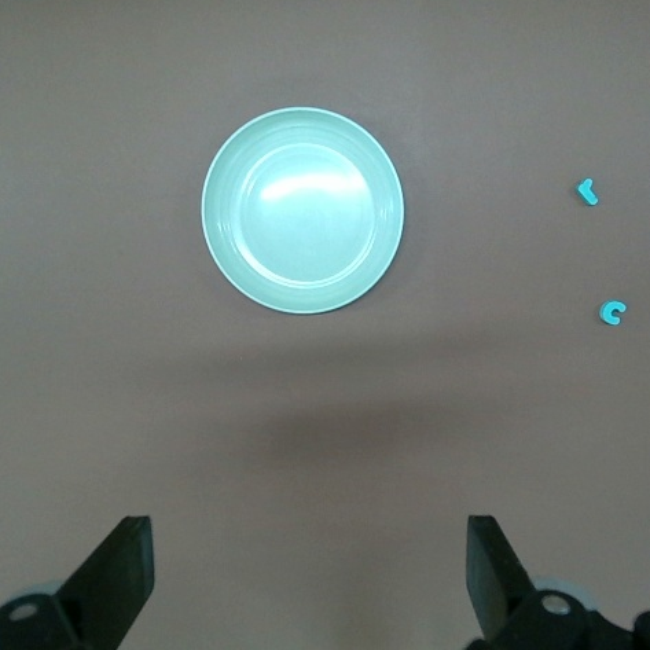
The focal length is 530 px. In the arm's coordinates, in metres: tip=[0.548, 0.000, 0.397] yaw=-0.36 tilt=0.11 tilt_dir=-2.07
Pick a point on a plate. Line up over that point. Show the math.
Plate: at (303, 190)
Spot straight below the gripper: (340, 310)
Offset right in the image ≈ -0.035 m
Offset up in the image ≈ 0.124 m
Image right, in the arm's axes = (cos(yaw), sin(yaw)) = (cos(-0.36), sin(-0.36)) = (0.936, -0.352)
Image up, in the arm's axes = (-sin(yaw), cos(yaw)) = (0.352, 0.936)
Move = offset right * image right + offset up * image up = -0.035 * (0.936, -0.352) + 0.124 * (0.352, 0.936) = (0.011, 0.128) m
Target = tip + move = (0.548, 0.000) + (0.011, 0.128) = (0.559, 0.128) m
Length of the move = sqrt(0.011^2 + 0.128^2) = 0.128 m
Lined up before moving (within 0.02 m)? 0.128 >= 0.02, so no
